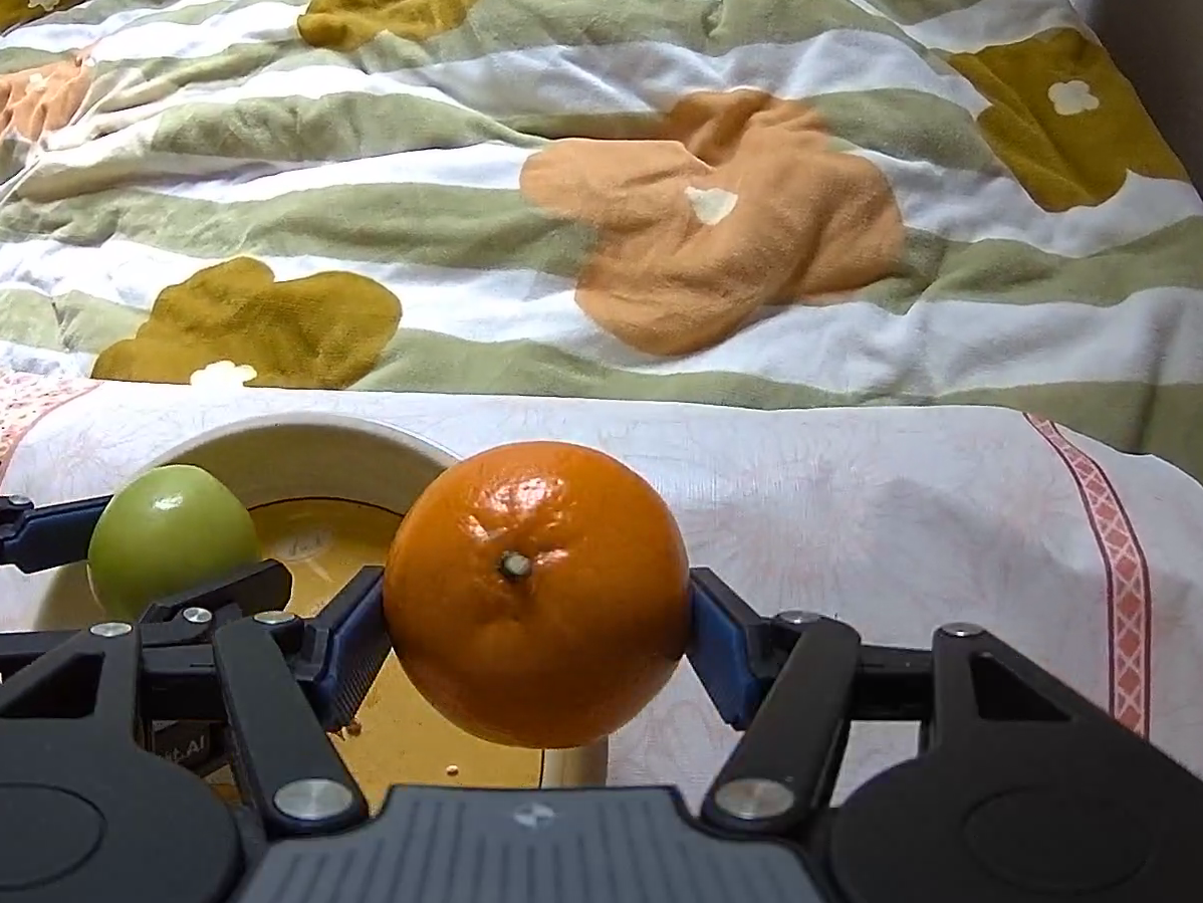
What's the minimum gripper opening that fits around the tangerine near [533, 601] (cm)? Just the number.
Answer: 5.0
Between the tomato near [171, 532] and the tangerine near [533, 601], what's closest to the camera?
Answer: tangerine
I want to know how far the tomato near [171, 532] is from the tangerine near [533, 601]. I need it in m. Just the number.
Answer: 0.102
